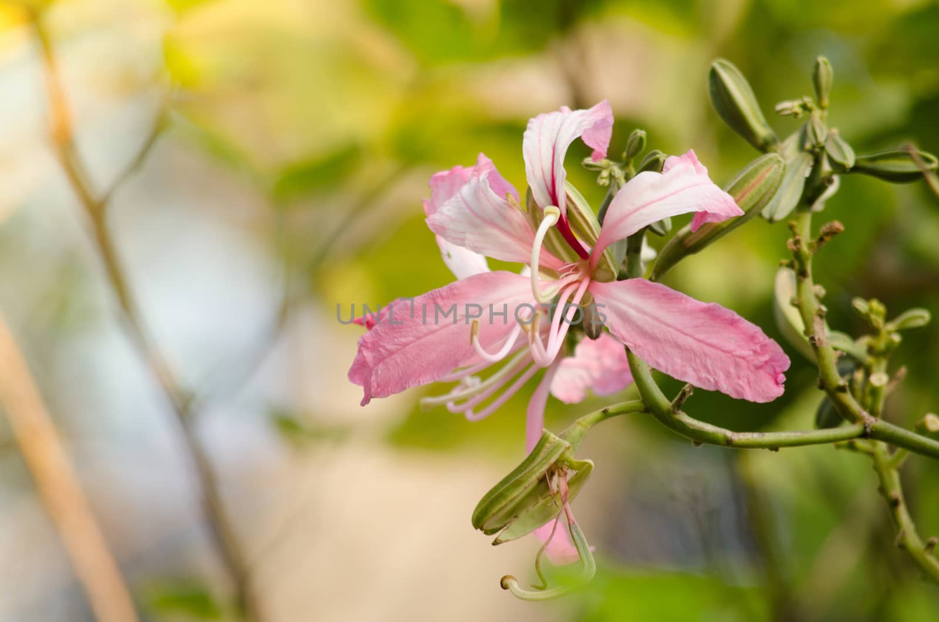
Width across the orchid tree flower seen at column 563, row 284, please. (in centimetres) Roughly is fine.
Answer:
That'd be about 10 cm.
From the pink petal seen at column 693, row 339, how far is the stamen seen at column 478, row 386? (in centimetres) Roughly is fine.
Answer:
About 6 cm.
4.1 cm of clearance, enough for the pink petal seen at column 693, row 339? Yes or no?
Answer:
yes
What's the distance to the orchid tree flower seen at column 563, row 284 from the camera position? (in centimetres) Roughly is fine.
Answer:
About 25 cm.
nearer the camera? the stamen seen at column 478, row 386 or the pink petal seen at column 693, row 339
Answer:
The pink petal is nearer.
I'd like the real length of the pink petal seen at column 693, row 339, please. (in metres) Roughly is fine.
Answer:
0.04 m, roughly.
